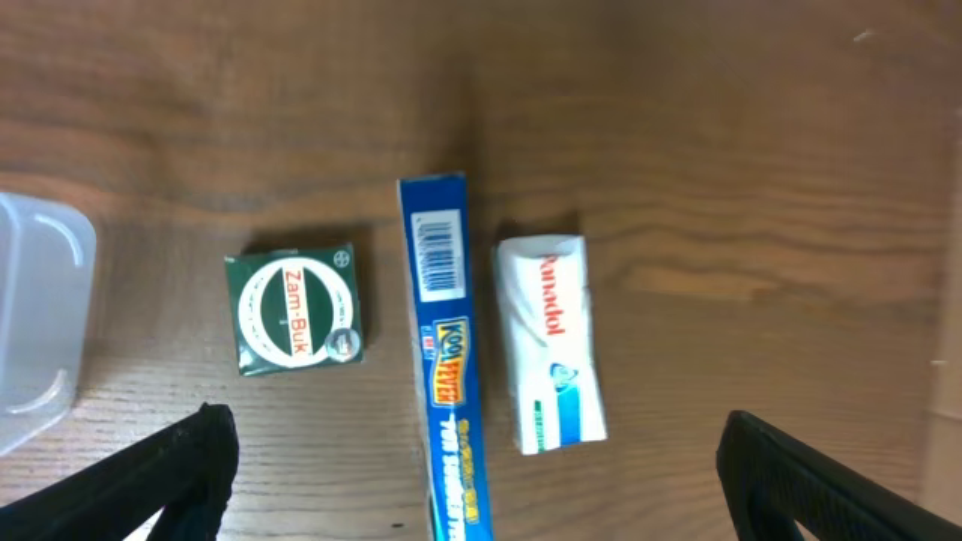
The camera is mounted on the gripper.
Which way — left or right — should the gripper slide to avoid the green box at (295, 307)?
(A) right
(B) left
A
If the robot moves its gripper to the left, does the gripper head toward the blue box at (432, 196)?
(A) No
(B) Yes
B
Up or down: where is the green box at (295, 307) in the image relative to the blue box at (432, 196)?
(A) down
(B) up
A
